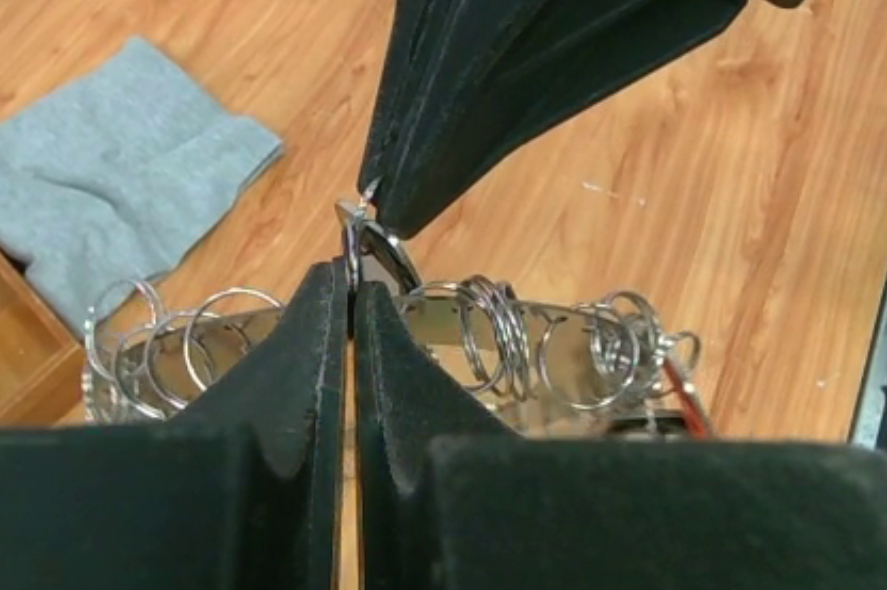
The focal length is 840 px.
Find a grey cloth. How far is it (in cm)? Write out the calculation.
Position in the image: (97, 188)
Edges: (5, 250), (195, 83)
Span in the image = √((195 − 5)² + (250 − 83)²) = 253 px
True span ≈ 17.6 cm
Distance = focal length × true span ÷ span in the image = 840 × 17.6 ÷ 253 = 58.4 cm
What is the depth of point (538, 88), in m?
0.156
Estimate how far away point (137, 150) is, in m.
0.584
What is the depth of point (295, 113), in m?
0.610
